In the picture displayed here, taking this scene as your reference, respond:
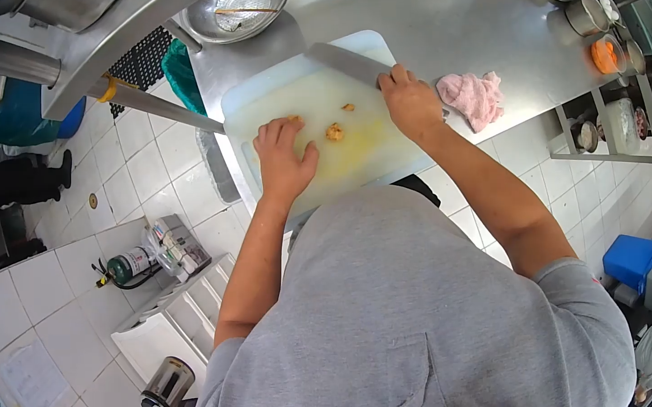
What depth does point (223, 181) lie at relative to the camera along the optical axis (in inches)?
40.52

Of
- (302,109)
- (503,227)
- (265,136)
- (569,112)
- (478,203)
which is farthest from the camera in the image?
(569,112)

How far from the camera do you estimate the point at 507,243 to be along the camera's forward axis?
34.8 centimetres

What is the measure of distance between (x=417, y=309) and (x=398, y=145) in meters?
0.41

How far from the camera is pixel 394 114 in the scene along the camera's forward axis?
0.47m

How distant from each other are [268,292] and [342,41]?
52.2 centimetres

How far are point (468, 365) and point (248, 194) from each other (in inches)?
21.48

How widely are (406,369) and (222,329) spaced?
12.53 inches

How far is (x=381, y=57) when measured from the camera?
0.53 meters

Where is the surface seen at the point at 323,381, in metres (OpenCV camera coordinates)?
(-0.007, 0.141, 0.189)

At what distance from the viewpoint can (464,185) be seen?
404 millimetres

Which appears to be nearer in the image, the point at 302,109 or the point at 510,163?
the point at 302,109

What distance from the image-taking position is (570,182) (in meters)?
1.42

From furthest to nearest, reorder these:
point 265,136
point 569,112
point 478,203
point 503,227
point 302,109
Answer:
point 569,112
point 302,109
point 265,136
point 478,203
point 503,227

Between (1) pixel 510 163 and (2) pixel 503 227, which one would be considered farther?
(1) pixel 510 163

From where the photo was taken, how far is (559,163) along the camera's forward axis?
1.42 meters

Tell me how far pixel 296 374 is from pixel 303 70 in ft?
1.82

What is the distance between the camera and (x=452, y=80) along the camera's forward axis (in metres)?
0.54

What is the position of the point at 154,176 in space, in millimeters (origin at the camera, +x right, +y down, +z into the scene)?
(-1067, -154, 1469)

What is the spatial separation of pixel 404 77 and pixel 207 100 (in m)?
0.45

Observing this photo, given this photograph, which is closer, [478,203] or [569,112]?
[478,203]

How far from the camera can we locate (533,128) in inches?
52.36

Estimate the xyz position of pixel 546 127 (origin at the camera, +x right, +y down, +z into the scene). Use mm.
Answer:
(1387, -493, 1314)
